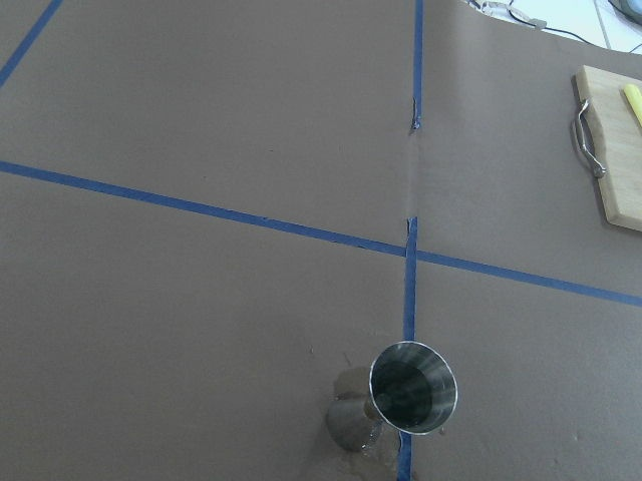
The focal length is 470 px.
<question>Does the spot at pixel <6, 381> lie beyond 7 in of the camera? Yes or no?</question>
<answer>yes</answer>
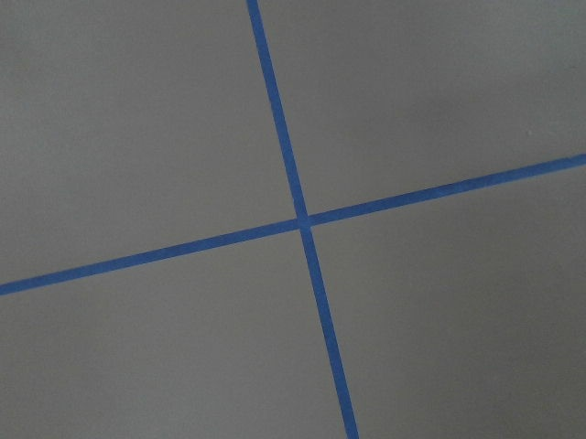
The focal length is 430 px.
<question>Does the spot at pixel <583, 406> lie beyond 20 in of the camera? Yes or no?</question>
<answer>no</answer>
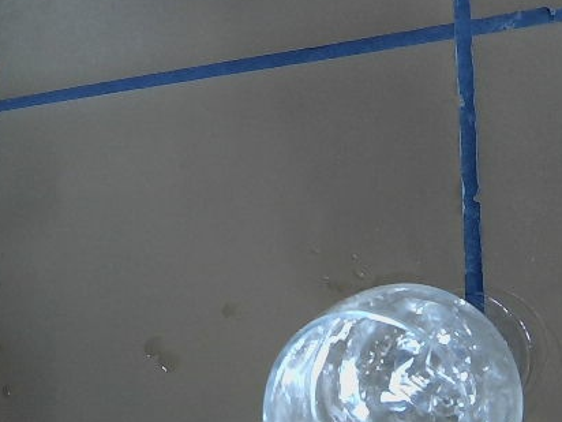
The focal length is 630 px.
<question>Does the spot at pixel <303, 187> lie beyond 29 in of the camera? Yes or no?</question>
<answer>no</answer>
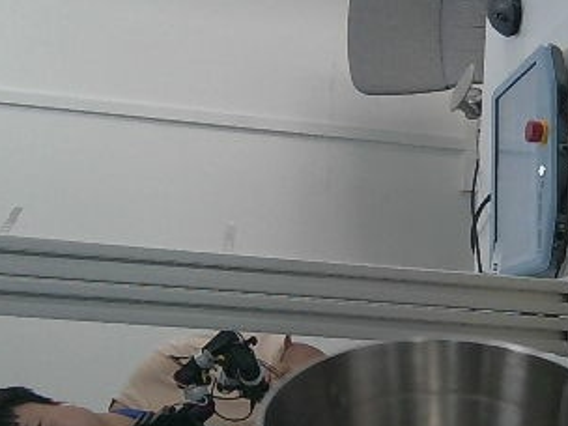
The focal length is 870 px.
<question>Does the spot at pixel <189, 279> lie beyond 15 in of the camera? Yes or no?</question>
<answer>yes</answer>
